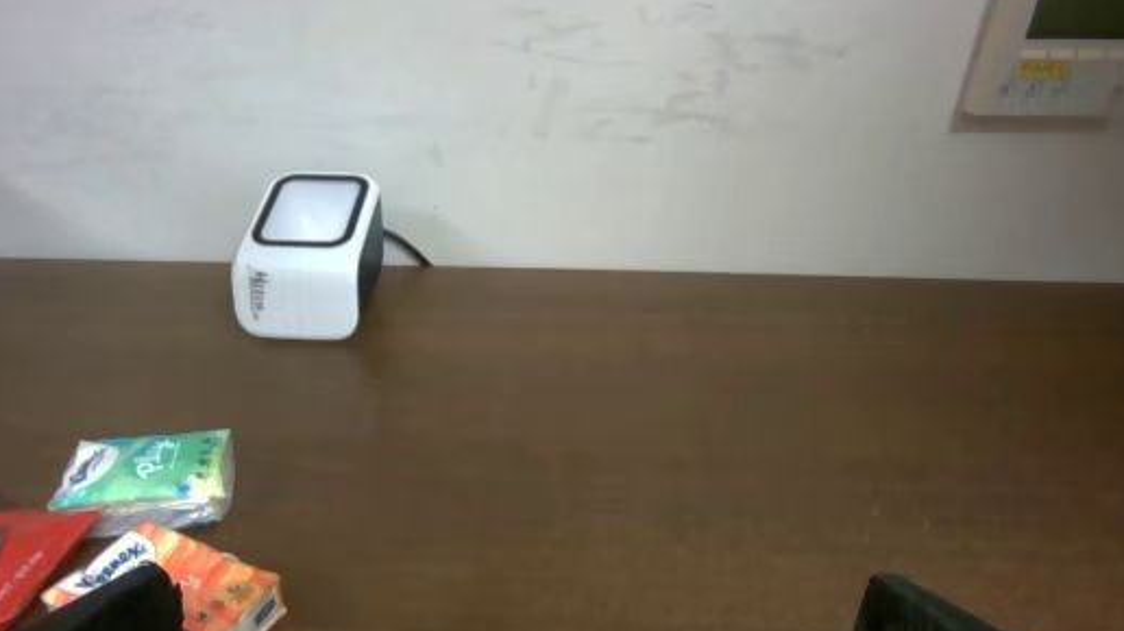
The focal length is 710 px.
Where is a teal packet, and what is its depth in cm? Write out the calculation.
Position in the image: (160, 477)
Endpoints: (58, 490), (232, 478)
Size in the image = √((232 − 58)² + (490 − 478)²) = 174 px
Actual size ≈ 7.9 cm
Distance = focal length × actual size ÷ size in the image = 710 × 7.9 ÷ 174 = 32.2 cm
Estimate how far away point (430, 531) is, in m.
0.34
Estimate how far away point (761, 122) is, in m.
0.56
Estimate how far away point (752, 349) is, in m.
0.51
